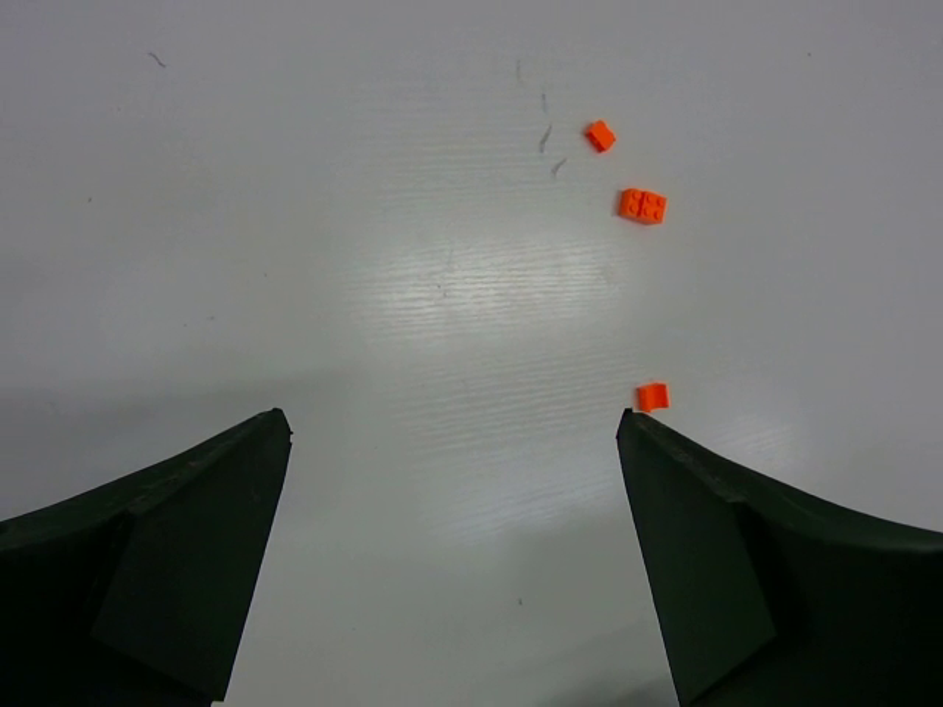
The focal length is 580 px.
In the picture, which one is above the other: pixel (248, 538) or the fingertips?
The fingertips appear above pixel (248, 538) in the picture.

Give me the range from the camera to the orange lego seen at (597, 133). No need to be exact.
The orange lego seen at (597, 133) sits about 34 cm away.

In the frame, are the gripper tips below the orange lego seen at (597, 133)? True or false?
True.

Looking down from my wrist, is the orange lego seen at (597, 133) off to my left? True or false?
False

